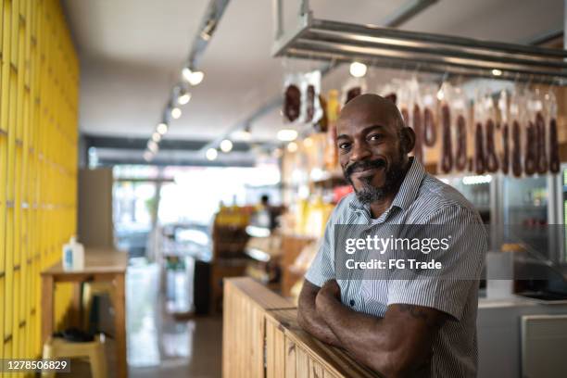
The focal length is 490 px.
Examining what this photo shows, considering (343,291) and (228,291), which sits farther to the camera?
(228,291)

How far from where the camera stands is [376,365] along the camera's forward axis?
134cm

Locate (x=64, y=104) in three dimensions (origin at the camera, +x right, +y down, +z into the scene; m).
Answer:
(-2.37, -0.92, 5.31)

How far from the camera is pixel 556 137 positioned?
367cm

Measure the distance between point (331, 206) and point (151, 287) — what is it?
6.51m

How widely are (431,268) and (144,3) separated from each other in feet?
13.9

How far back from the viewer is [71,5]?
4.82 m

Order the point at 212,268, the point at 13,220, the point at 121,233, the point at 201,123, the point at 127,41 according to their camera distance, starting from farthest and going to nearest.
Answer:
1. the point at 121,233
2. the point at 201,123
3. the point at 212,268
4. the point at 127,41
5. the point at 13,220

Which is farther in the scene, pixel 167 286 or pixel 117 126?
pixel 117 126

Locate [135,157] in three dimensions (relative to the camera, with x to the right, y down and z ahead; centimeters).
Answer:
(-476, -100, 1577)

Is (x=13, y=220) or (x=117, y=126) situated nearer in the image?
(x=13, y=220)

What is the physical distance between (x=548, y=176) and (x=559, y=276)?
3.13m

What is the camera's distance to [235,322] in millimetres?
2689

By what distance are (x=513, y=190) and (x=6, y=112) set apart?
4823 mm

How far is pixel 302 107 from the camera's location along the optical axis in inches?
131

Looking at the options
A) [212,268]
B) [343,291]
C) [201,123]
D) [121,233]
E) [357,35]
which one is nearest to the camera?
[343,291]

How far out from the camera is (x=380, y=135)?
1.59 metres

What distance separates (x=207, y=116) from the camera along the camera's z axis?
1045 centimetres

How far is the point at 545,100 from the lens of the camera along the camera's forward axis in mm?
3641

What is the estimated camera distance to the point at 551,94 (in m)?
3.65

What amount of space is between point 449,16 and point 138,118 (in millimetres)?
7472

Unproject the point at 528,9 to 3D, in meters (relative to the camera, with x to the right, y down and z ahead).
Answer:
(2.38, -1.74, 4.76)

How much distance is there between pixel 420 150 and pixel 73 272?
2725 mm
